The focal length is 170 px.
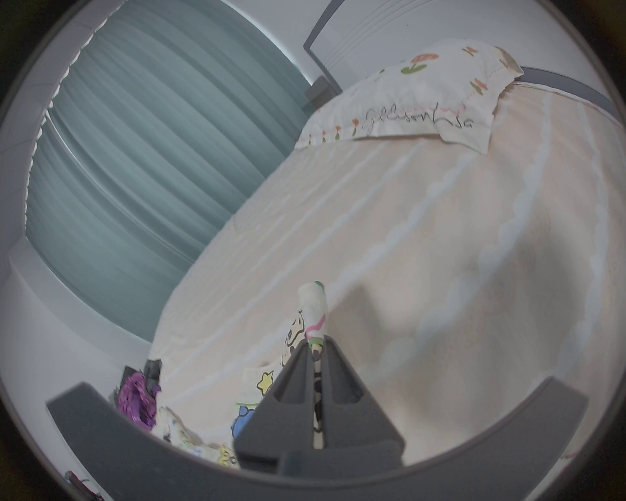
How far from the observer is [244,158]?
1058 mm

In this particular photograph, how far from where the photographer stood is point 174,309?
696mm

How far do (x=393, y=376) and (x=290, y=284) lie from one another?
14.5 cm

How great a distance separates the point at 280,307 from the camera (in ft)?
0.609

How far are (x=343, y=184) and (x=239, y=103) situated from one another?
120.6 cm

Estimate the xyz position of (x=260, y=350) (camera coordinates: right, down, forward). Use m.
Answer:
(-0.058, 0.110, 0.165)

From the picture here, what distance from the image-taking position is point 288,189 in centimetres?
43.4

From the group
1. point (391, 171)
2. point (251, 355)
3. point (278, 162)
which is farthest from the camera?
point (278, 162)

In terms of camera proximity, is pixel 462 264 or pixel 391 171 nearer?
pixel 462 264

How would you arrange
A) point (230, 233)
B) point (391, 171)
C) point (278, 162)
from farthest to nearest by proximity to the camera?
point (278, 162)
point (230, 233)
point (391, 171)

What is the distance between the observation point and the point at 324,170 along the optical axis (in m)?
0.340

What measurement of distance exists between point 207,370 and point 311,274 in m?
0.234

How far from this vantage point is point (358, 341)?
110 mm

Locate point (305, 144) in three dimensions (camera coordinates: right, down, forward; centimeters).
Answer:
(-3.0, -43.1, 61.7)

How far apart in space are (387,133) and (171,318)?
1.042 metres

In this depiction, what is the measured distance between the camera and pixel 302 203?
317mm

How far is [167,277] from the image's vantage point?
1.274 m

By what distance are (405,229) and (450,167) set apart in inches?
3.55

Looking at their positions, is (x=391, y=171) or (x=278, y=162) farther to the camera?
(x=278, y=162)

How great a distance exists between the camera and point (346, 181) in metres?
0.252

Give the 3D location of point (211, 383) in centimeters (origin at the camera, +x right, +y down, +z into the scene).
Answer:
(-14.9, 19.4, 18.3)

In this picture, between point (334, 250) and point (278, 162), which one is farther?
point (278, 162)

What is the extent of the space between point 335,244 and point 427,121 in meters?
0.200
